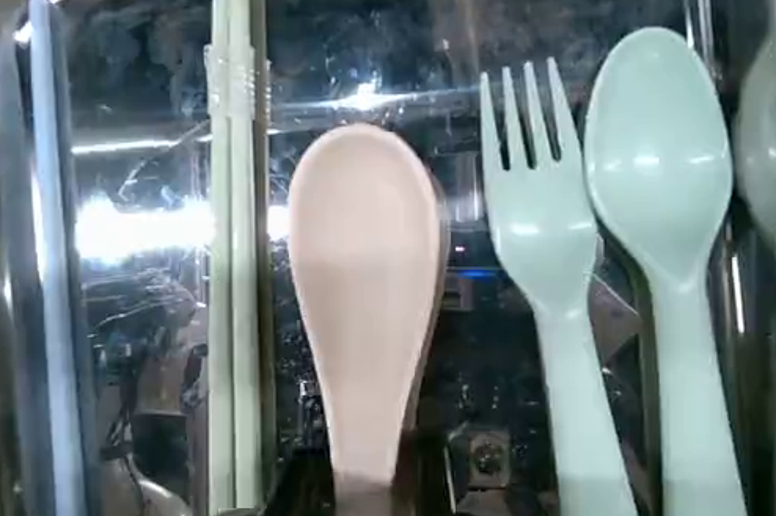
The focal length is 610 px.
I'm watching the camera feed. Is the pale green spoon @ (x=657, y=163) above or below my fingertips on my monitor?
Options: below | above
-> above
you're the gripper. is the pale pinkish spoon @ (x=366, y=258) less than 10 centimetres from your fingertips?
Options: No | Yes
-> Yes
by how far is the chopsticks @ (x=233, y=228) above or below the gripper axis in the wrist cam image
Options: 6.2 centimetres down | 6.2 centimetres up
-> 6.2 centimetres up
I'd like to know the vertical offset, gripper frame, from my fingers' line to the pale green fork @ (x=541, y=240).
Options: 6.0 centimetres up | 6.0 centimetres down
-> 6.0 centimetres up
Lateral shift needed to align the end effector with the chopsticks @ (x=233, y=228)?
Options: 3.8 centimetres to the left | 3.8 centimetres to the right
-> 3.8 centimetres to the left
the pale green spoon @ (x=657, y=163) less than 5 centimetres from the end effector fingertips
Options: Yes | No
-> No
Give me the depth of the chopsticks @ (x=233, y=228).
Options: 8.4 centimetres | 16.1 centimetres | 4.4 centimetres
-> 16.1 centimetres
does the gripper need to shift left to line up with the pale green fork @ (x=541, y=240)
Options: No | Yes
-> No
